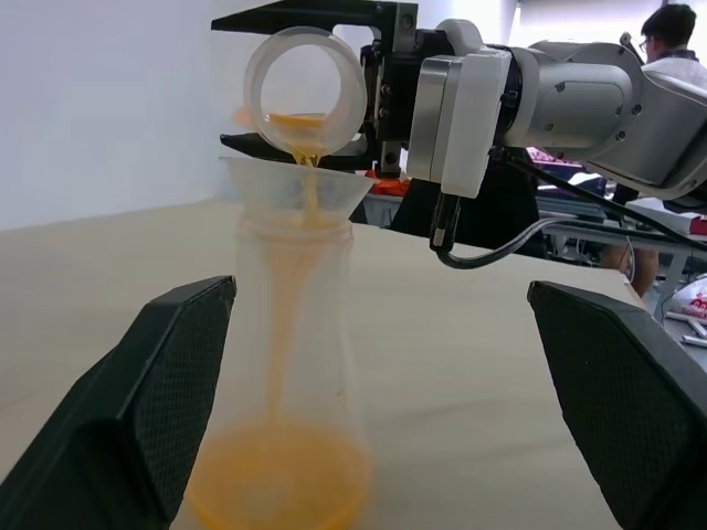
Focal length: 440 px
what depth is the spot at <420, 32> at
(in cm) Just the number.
18.0
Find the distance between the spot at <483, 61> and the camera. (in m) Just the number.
0.148
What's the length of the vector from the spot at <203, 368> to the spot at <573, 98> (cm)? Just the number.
20.8
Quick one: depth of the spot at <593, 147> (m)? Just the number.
0.229
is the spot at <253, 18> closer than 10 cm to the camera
no
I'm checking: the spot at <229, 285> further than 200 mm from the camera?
no
